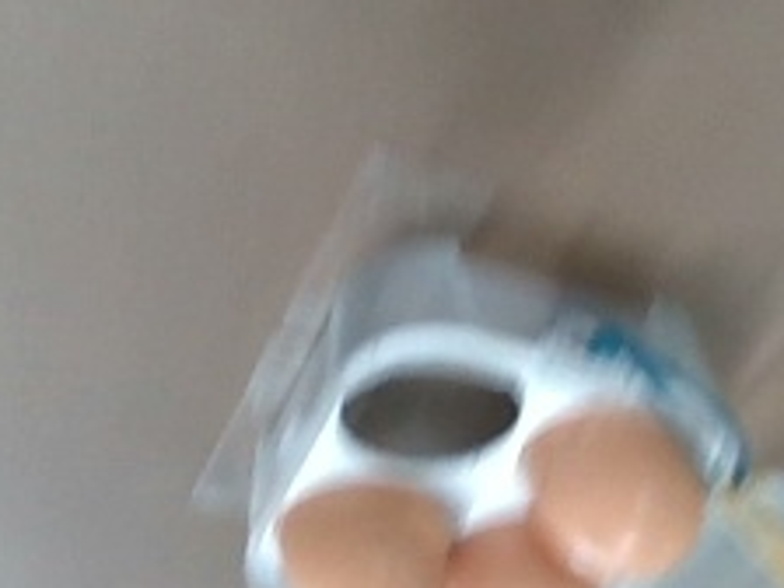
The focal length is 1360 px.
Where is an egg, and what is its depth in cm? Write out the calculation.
Pixel: (621, 498)
Endpoints: (575, 417), (655, 576)
Size in pixels = sqrt((655 - 575)^2 + (576 - 417)^2) = 178 px
True size ≈ 4.0 cm
Distance = focal length * true size / size in pixels = 1360 * 4.0 / 178 = 30.6 cm
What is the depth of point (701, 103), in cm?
28.1
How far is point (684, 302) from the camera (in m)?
0.323
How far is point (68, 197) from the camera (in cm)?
30.1
